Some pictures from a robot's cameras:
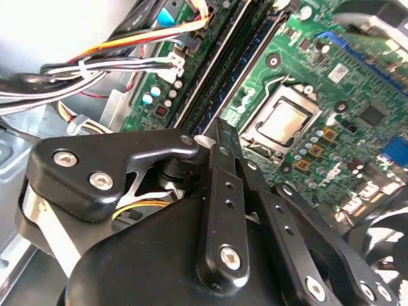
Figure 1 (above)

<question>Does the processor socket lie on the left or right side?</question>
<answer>Right</answer>
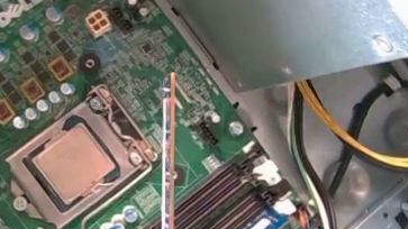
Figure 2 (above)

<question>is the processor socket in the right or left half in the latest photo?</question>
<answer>Left</answer>
